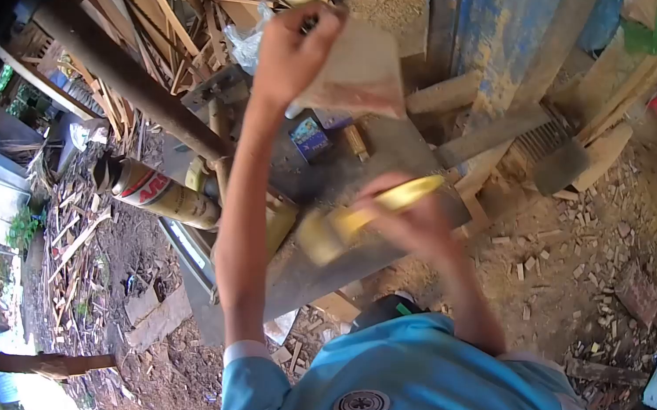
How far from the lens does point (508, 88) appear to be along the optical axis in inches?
16.12

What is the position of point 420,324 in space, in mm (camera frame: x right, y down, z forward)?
(143, 191, 383)

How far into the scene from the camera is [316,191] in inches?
20.32

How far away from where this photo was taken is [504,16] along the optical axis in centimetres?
30.4

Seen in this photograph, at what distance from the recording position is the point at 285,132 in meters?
0.569

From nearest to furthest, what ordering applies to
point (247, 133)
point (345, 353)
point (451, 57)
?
point (247, 133) → point (345, 353) → point (451, 57)

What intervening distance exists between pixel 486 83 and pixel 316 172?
0.419 meters

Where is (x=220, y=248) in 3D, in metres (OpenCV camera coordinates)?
(-0.111, 0.041, 0.256)

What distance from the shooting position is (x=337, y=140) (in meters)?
0.533

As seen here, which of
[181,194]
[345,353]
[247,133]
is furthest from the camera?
[181,194]

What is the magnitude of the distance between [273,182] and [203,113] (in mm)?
204

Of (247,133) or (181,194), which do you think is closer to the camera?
(247,133)

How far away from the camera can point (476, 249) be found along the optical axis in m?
1.145

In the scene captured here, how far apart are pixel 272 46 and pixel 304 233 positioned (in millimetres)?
226

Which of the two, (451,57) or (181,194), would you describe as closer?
(181,194)

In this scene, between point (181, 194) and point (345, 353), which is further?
point (181, 194)

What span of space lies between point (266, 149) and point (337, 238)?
137 millimetres

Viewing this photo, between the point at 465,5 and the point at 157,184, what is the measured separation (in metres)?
0.750

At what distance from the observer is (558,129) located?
1.895 ft

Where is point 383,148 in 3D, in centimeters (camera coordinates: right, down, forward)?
(10.6, -11.2, 51.5)

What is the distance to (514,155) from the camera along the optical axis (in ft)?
2.457

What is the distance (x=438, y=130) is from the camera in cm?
89.0

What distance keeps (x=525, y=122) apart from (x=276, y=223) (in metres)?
0.552
